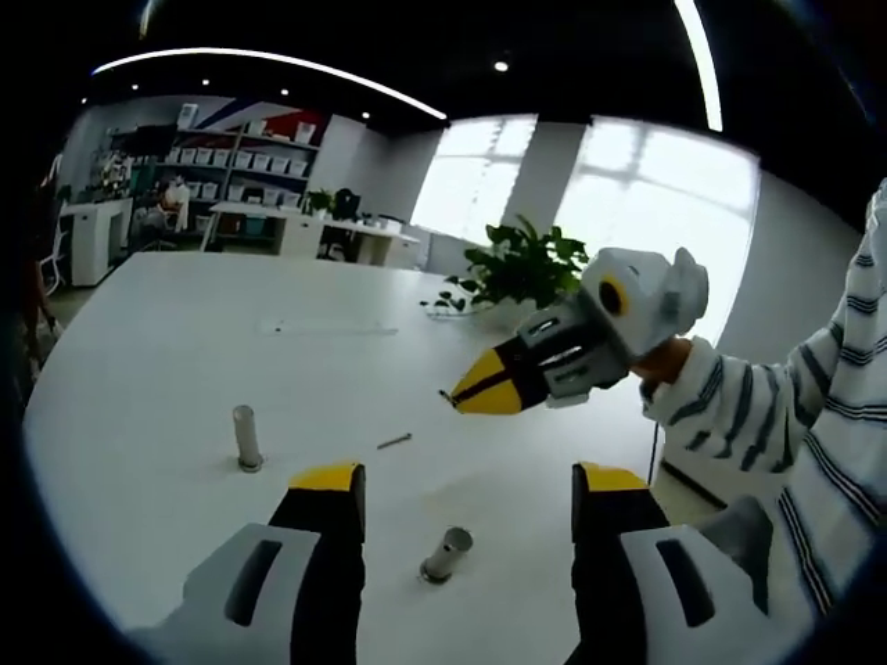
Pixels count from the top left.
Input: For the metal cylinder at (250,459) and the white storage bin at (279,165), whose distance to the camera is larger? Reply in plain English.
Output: The white storage bin is further.
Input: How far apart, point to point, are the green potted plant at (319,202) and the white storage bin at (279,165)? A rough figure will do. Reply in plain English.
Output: Roughly 197 centimetres in a straight line.
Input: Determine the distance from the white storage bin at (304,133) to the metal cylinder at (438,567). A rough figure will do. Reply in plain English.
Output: 532 centimetres
